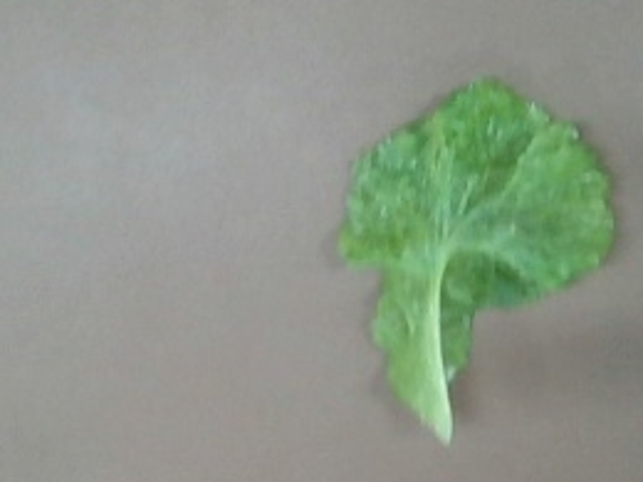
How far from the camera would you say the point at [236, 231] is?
50.0 cm

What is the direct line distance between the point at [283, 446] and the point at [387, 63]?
20.6 cm

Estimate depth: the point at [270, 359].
50.5 cm

